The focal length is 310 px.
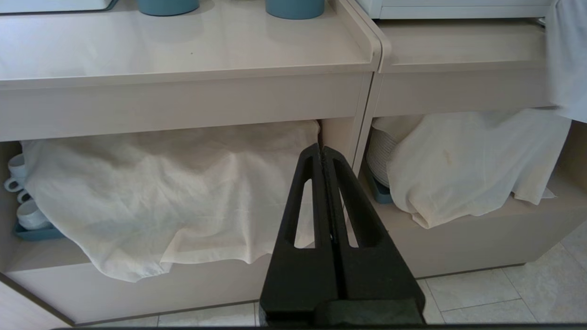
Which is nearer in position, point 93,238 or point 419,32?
point 419,32

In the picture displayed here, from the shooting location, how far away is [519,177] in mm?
873

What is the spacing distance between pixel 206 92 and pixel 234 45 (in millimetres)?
98

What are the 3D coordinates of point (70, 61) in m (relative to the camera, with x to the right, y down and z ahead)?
(-0.327, -0.152, 0.453)

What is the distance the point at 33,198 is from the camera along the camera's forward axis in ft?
2.37

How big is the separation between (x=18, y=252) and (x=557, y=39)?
1.24 metres

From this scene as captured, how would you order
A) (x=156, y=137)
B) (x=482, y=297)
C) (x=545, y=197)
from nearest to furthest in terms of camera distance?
(x=156, y=137) < (x=545, y=197) < (x=482, y=297)

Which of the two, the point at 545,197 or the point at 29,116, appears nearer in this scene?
the point at 29,116

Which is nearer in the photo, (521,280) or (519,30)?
(519,30)

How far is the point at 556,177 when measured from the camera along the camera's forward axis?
3.259 feet

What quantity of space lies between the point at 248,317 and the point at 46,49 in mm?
913

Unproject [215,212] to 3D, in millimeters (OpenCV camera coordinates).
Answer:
(-193, 118, 764)

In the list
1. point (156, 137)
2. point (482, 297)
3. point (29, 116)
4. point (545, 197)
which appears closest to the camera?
point (29, 116)

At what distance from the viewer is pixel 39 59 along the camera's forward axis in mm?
454

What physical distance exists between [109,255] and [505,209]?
3.591ft

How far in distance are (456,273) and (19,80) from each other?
1.35 meters

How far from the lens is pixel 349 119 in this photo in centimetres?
57.7

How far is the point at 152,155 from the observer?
0.71m

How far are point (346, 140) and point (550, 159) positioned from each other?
2.049 feet

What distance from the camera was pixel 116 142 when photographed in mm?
746

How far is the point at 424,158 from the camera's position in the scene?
0.78 m

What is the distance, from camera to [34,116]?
452 millimetres

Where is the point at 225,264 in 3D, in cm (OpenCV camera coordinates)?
(-18.7, 27.6, 84.8)
